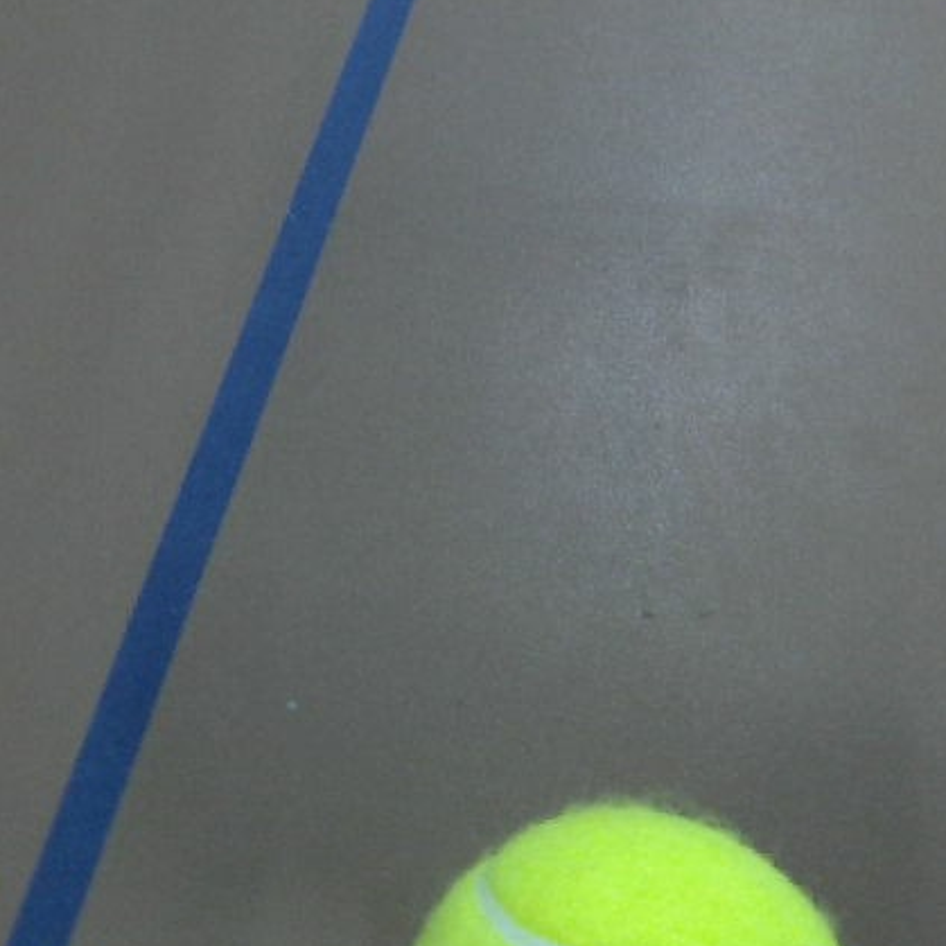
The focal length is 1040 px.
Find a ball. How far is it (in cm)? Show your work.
Position in the image: (612, 908)
Endpoints: (436, 906), (816, 906)
Size in the image = 816 - 436 = 380 px
True size ≈ 5.2 cm
Depth = focal length × true size / size in the image = 1040 × 5.2 / 380 = 14.2 cm
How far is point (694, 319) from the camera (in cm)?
25.1
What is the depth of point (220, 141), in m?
0.261
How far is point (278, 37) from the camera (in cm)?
27.3
